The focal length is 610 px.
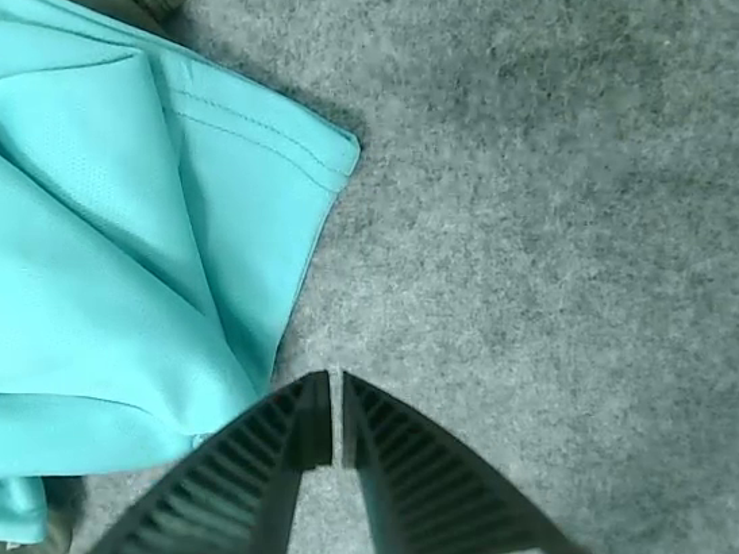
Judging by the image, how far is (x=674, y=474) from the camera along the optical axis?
19.2 centimetres

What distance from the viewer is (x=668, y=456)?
0.625 feet

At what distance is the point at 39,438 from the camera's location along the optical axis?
161 mm

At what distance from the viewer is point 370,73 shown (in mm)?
165

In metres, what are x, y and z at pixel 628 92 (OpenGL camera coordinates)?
(0.067, 0.048, -0.161)

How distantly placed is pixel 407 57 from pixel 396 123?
0.056ft

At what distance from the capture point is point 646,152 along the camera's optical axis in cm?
16.5

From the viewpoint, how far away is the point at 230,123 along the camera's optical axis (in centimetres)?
16.2

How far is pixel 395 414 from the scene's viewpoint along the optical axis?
0.388 feet

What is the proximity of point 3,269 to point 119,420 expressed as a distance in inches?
1.94

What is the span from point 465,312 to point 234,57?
97 mm

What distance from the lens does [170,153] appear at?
0.159 metres

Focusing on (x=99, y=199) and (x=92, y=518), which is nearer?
(x=99, y=199)

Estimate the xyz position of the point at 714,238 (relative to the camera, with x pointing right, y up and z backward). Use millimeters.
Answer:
(94, 10, -170)

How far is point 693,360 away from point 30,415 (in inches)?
7.25
